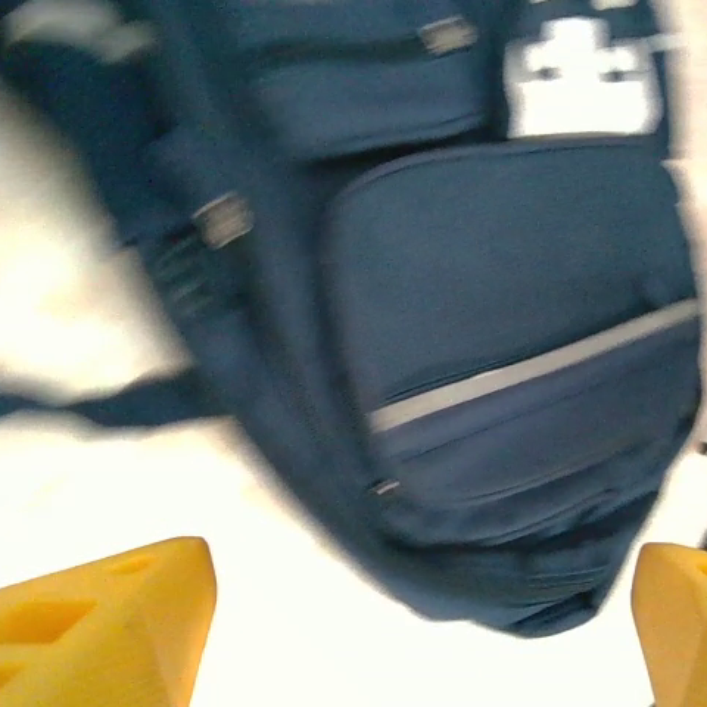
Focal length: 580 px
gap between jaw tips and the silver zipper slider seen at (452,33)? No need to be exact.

25 cm

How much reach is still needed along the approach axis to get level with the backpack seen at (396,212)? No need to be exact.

18 cm

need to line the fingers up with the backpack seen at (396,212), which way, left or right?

Left

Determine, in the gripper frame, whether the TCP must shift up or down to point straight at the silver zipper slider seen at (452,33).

Up

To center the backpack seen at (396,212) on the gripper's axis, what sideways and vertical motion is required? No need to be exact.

Left by 1 cm, up by 2 cm

